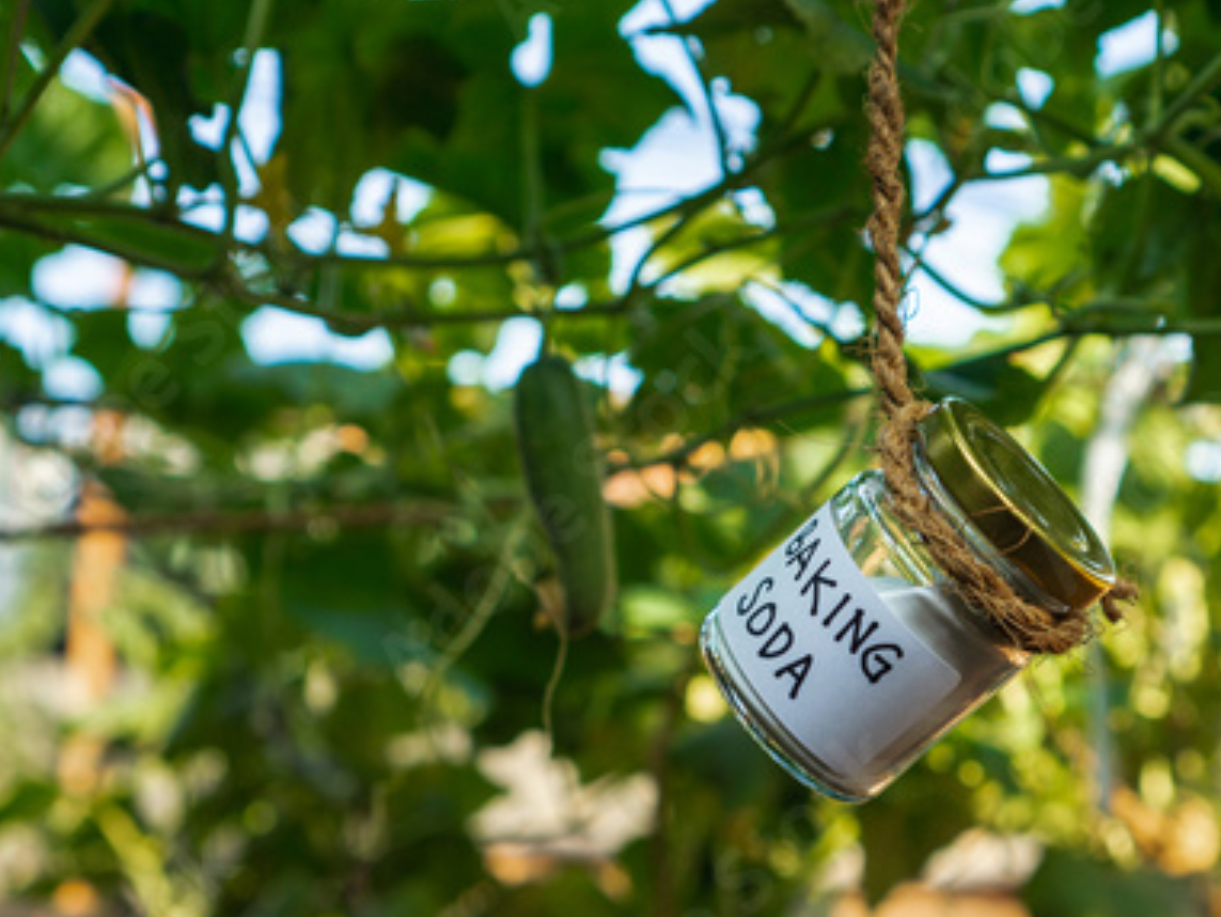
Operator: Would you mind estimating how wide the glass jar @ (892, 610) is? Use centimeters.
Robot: 5.7 centimeters, roughly.
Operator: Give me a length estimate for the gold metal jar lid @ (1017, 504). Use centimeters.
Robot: close to 5.5 centimeters
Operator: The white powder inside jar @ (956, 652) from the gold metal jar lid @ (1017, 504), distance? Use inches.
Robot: It comes to 1.5 inches.
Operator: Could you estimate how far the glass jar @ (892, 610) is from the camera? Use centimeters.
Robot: Approximately 54.9 centimeters.
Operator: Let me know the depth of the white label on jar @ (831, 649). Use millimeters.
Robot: 554 millimeters, roughly.
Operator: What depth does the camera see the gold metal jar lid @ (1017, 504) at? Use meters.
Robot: Depth: 0.531 meters.
